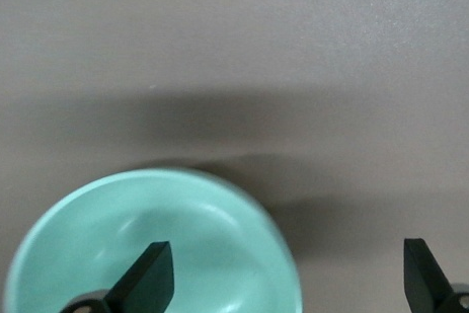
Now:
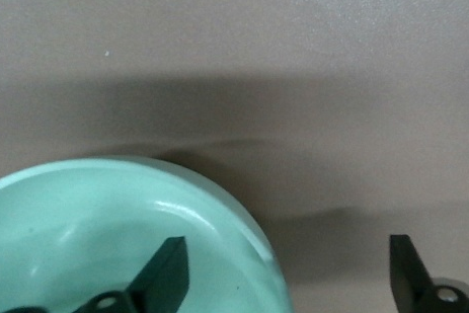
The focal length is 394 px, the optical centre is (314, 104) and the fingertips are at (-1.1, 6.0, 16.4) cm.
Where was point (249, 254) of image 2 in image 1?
[265, 246]
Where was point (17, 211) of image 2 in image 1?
[84, 212]
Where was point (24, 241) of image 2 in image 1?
[91, 234]
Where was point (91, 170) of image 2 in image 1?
[141, 179]
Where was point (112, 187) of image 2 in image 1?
[158, 191]
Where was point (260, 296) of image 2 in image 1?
[273, 279]
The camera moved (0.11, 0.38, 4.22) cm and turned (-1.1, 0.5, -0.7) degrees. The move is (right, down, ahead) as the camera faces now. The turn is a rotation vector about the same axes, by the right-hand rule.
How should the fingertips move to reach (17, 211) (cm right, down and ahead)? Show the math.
In image 1: (84, 212)
Lens distortion: small
With the camera's turn undone = (84, 212) rotated by (1.1, -0.5, 0.7) degrees = (79, 202)
Parallax in x = 79 - 17 = 62 px
Pixels from centre = 79 - 314 = -235 px
Depth = (focal length * move right - pixels from centre * move ahead) / parallax = (394 * 0.11 - (-235) * 4.22) / 62 = (43.34 - (-991.7)) / 62 = 1035.04 / 62 = 16.7 cm
Right of the camera = (x - centre x) * depth / focal length = (17 - 314) * 16.7 / 394 = -12.6 cm
Down from the camera = (y - centre y) * depth / focal length = (211 - 104) * 16.7 / 394 = 4.5 cm
From the fingertips = (right, down, depth) - fingertips = (-12.6, 4.5, 16.7) - (-1.1, 6.0, 16.4) = (-11.5, -1.5, 0.3) cm
Between the fingers? no
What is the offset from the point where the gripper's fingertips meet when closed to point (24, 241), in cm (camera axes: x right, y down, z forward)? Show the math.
In image 1: (91, 234)
Lens distortion: small
With the camera's turn undone = (91, 234) rotated by (1.1, -0.5, 0.7) degrees = (86, 224)
Parallax in x = 86 - 24 = 62 px
Pixels from centre = 86 - 314 = -228 px
Depth = (focal length * move right - pixels from centre * move ahead) / parallax = (394 * 0.11 - (-228) * 4.22) / 62 = (43.34 - (-962.16)) / 62 = 1005.5 / 62 = 16.2 cm
Right of the camera ≈ -12.1 cm
Down from the camera ≈ 5.7 cm
From the fingertips = (right, down, depth) - fingertips = (-12.1, 5.7, 16.2) - (-1.1, 6.0, 16.4) = (-11.0, -0.3, -0.2) cm
Between the fingers? no
